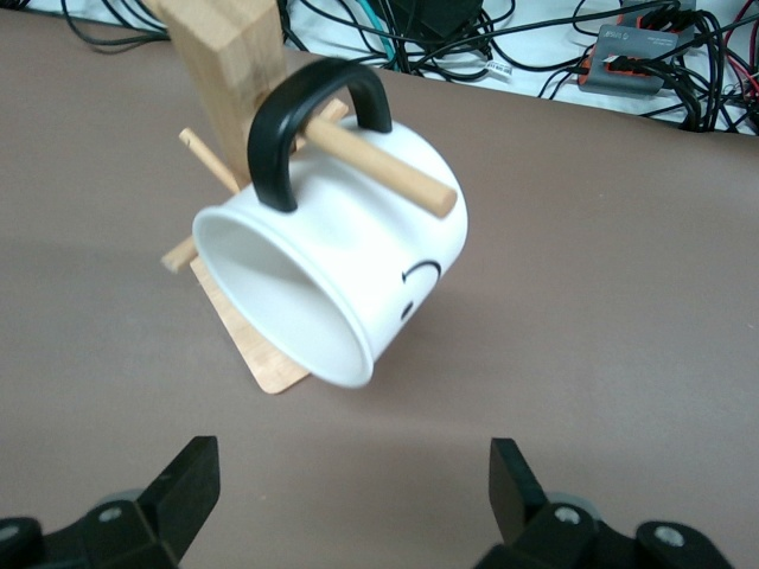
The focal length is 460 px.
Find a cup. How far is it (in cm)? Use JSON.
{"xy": [327, 261], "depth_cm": 15.6}
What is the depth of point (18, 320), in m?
0.424
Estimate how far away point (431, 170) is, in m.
0.188
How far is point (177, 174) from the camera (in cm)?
47.3
